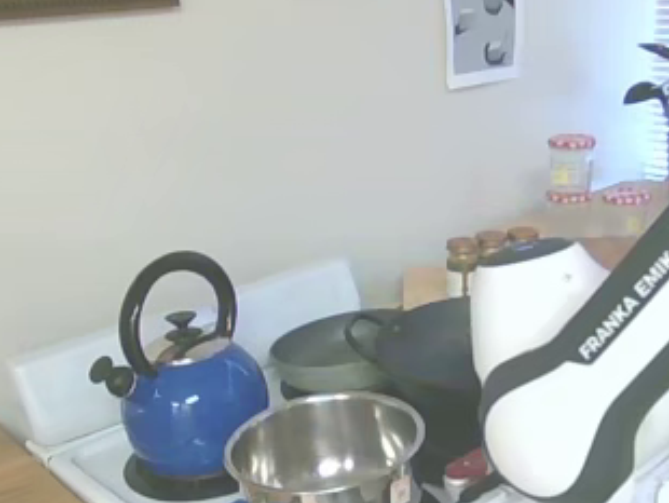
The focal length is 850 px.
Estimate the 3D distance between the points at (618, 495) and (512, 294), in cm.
23.0
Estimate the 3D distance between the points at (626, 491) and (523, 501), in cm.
13.2
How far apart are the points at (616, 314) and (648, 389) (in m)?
0.042
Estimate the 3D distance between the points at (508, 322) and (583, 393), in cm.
13.3
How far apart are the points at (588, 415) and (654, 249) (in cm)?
9.7
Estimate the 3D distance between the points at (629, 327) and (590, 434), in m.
0.065
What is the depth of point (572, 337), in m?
0.453
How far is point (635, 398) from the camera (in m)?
0.437
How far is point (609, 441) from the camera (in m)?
0.453
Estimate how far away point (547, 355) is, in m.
0.468
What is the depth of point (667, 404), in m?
0.491
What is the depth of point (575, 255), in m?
0.570
